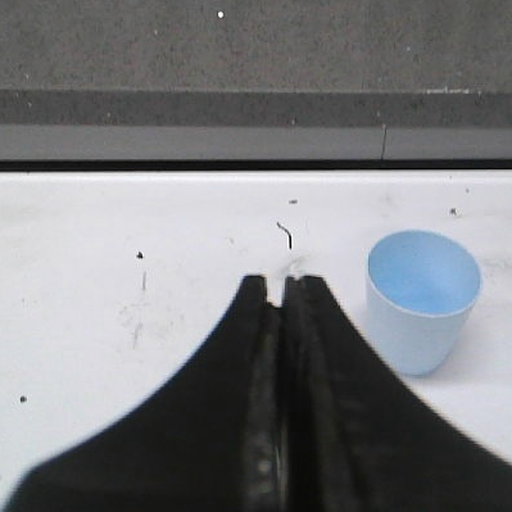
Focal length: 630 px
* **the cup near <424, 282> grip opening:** 0.070 m
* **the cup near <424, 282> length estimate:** 0.100 m
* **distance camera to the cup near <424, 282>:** 0.467 m
